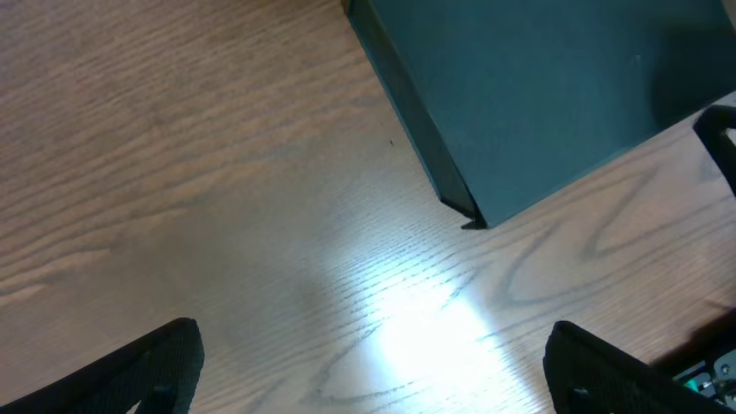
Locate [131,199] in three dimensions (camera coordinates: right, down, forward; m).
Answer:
(-0.200, -0.007, 0.309)

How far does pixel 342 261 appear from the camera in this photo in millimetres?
341

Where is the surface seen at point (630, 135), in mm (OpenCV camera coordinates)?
(176, -49, 251)

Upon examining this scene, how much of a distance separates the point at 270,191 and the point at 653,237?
381 millimetres

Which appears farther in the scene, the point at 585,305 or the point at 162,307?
the point at 585,305

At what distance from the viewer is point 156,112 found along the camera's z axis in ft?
0.982

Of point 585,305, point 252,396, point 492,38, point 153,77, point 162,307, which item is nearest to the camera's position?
point 492,38

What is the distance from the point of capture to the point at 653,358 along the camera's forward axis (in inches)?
15.88

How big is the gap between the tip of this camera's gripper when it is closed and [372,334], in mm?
276

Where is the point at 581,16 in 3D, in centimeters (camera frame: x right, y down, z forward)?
(13.6, -12.3, 23.9)

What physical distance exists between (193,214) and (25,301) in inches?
6.29

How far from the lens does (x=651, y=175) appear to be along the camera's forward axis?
36.4 centimetres

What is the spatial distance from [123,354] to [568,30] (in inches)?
11.08

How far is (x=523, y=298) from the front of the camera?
1.217 feet

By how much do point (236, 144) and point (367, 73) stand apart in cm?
12.5

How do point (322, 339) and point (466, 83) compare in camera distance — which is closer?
point (466, 83)

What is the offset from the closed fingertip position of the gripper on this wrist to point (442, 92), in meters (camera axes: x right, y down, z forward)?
(0.046, -0.107, 0.142)

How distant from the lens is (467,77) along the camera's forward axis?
0.777 feet

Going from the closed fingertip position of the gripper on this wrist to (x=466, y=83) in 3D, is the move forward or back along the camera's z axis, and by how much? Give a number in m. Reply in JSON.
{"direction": "forward", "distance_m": 0.142}

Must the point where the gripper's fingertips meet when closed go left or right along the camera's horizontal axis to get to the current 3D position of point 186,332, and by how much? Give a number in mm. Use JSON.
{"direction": "left", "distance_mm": 44}

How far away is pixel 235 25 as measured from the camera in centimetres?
29.5

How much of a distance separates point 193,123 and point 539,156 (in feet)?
0.875

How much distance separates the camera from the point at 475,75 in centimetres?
23.7

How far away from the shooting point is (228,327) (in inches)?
13.35

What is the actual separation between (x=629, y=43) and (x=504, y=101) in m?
0.094

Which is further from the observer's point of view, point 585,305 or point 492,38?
point 585,305

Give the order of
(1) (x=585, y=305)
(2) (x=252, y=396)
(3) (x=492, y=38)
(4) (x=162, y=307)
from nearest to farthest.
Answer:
(3) (x=492, y=38) < (4) (x=162, y=307) < (2) (x=252, y=396) < (1) (x=585, y=305)
